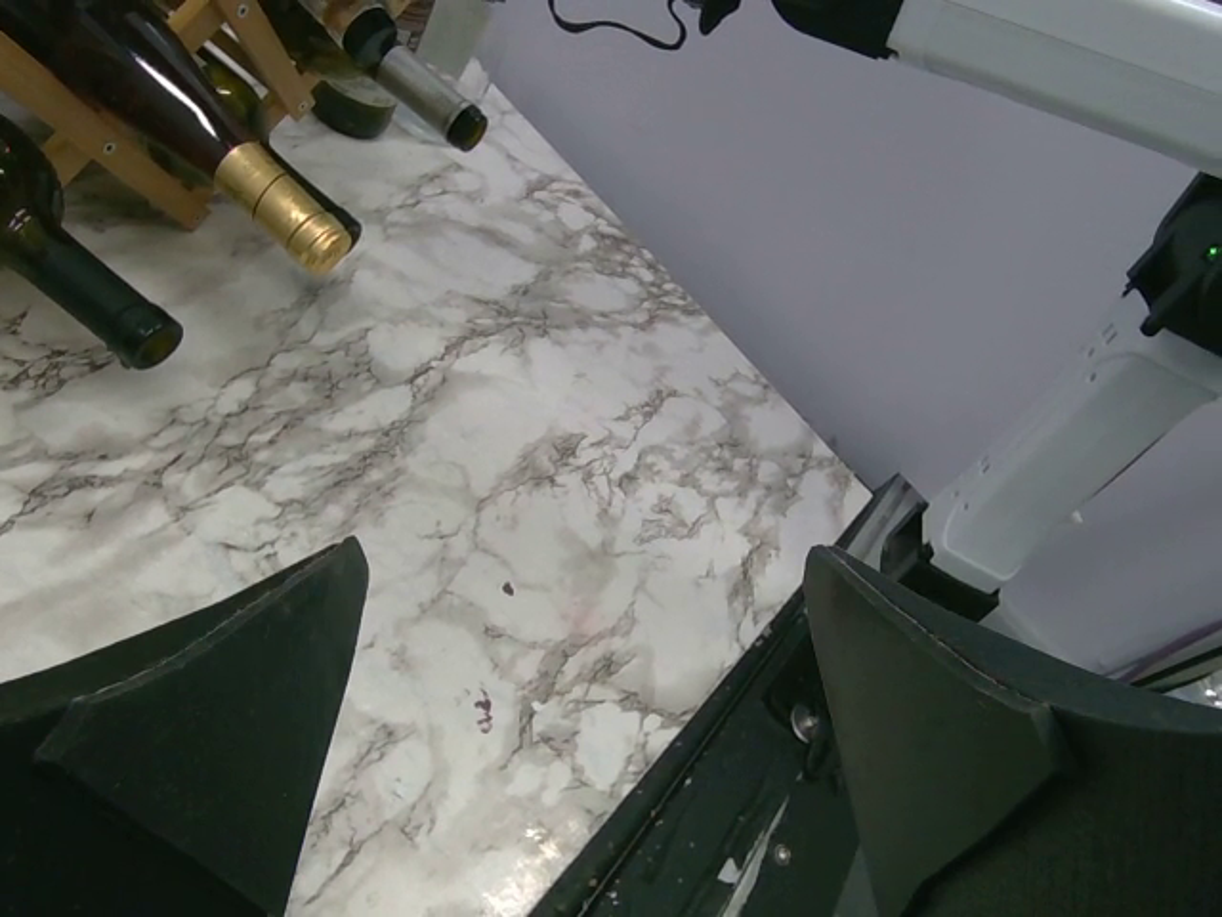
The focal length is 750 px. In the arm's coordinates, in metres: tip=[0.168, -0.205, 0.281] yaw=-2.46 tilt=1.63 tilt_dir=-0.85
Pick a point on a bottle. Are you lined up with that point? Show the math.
Bottle: at (142, 335)
Where the gripper would land if it went straight down: (271, 886)
Offset right in the picture ~ -0.137 m
Offset up in the picture ~ 0.187 m
Picture right, in the arm's axes = (cos(yaw), sin(yaw)) = (cos(-2.46), sin(-2.46)) = (-0.777, -0.630)
Picture up, in the arm's axes = (-sin(yaw), cos(yaw)) = (0.630, -0.777)
Move = offset right * picture right + offset up * picture up = -0.137 * (-0.777, -0.630) + 0.187 * (0.630, -0.777) = (0.224, -0.059) m
Target = tip + move = (0.168, -0.205) + (0.224, -0.059) = (0.392, -0.264) m
Length of the move = sqrt(0.224**2 + (-0.059)**2) = 0.232 m
Lined up (within 0.02 m)? 0.232 >= 0.02, so no
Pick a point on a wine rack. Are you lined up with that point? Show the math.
Wine rack: at (86, 134)
Where the gripper would land if it went straight down: (271, 886)
Offset right in the picture ~ -0.206 m
Offset up in the picture ~ 0.289 m
Picture right, in the arm's axes = (cos(yaw), sin(yaw)) = (cos(-2.46), sin(-2.46)) = (-0.777, -0.630)
Picture up, in the arm's axes = (-sin(yaw), cos(yaw)) = (0.630, -0.777)
Move = offset right * picture right + offset up * picture up = -0.206 * (-0.777, -0.630) + 0.289 * (0.630, -0.777) = (0.342, -0.095) m
Target = tip + move = (0.168, -0.205) + (0.342, -0.095) = (0.510, -0.300) m
Length of the move = sqrt(0.342**2 + (-0.095)**2) = 0.355 m
Lined up (within 0.02 m)? 0.355 >= 0.02, so no
